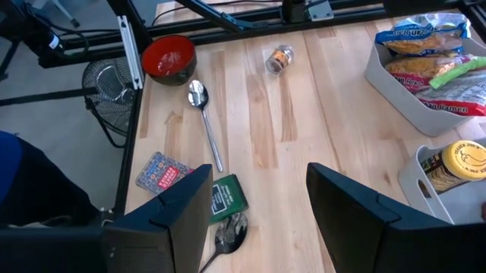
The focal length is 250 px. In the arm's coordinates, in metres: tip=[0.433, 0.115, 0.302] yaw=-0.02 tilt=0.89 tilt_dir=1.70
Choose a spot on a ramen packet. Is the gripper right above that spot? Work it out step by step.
Ramen packet: pixel (427, 34)
Going straight down, the gripper lands at: (286, 246)
Gap right in the picture ~ 0.238 m
Gap up in the picture ~ 0.279 m
Picture right, in the arm's axes = (cos(yaw), sin(yaw)) = (cos(-0.02), sin(-0.02)) = (1.000, -0.020)
Picture up, in the arm's axes = (-sin(yaw), cos(yaw)) = (0.020, 1.000)
Move = gap right * picture right + gap up * picture up = 0.238 * (1.000, -0.020) + 0.279 * (0.020, 1.000) = (0.244, 0.274) m
Target = tip + move = (0.433, 0.115) + (0.244, 0.274) = (0.677, 0.389) m
Length of the move = sqrt(0.244**2 + 0.274**2) = 0.367 m
Lined up (within 0.02 m)? 0.367 >= 0.02, so no
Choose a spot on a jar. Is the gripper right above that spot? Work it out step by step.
Jar: pixel (454, 167)
Going straight down, the gripper lands at: (286, 246)
Gap right in the picture ~ 0.208 m
Gap up in the picture ~ 0.074 m
Picture right, in the arm's axes = (cos(yaw), sin(yaw)) = (cos(-0.02), sin(-0.02)) = (1.000, -0.020)
Picture up, in the arm's axes = (-sin(yaw), cos(yaw)) = (0.020, 1.000)
Move = gap right * picture right + gap up * picture up = 0.208 * (1.000, -0.020) + 0.074 * (0.020, 1.000) = (0.209, 0.070) m
Target = tip + move = (0.433, 0.115) + (0.209, 0.070) = (0.642, 0.185) m
Length of the move = sqrt(0.209**2 + 0.070**2) = 0.220 m
Lined up (within 0.02 m)? 0.220 >= 0.02, so no
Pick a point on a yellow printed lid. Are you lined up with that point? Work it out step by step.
Yellow printed lid: pixel (465, 154)
Going straight down, the gripper lands at: (286, 246)
Gap right in the picture ~ 0.223 m
Gap up in the picture ~ 0.088 m
Picture right, in the arm's axes = (cos(yaw), sin(yaw)) = (cos(-0.02), sin(-0.02)) = (1.000, -0.020)
Picture up, in the arm's axes = (-sin(yaw), cos(yaw)) = (0.020, 1.000)
Move = gap right * picture right + gap up * picture up = 0.223 * (1.000, -0.020) + 0.088 * (0.020, 1.000) = (0.225, 0.084) m
Target = tip + move = (0.433, 0.115) + (0.225, 0.084) = (0.658, 0.199) m
Length of the move = sqrt(0.225**2 + 0.084**2) = 0.240 m
Lined up (within 0.02 m)? 0.240 >= 0.02, so no
